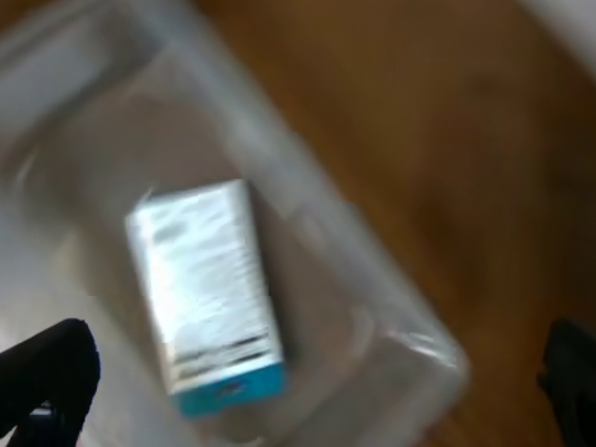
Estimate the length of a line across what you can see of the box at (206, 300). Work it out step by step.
Physical size ~ 15.2 cm
Opposite edges: (183, 190), (229, 405)
Size in pixels = sqrt((229 - 183)**2 + (405 - 190)**2) = 220 px
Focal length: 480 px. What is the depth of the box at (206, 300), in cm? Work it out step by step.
Distance = focal length * physical size / size in pixels = 480 * 15.2 / 220 = 33.2 cm
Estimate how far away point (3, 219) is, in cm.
34.9
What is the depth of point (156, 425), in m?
0.343
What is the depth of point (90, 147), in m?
0.362
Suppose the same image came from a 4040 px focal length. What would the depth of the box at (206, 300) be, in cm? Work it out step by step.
Distance = focal length * physical size / size in pixels = 4040 * 15.2 / 220 = 279.1 cm
